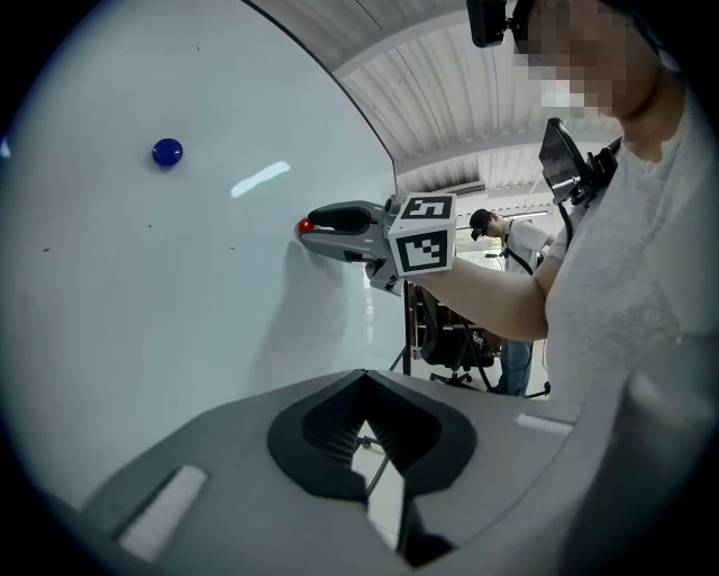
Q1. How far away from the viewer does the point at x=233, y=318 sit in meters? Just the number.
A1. 0.147

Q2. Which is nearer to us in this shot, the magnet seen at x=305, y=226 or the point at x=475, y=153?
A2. magnet seen at x=305, y=226

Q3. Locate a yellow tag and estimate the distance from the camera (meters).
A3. Yellow tag not found.

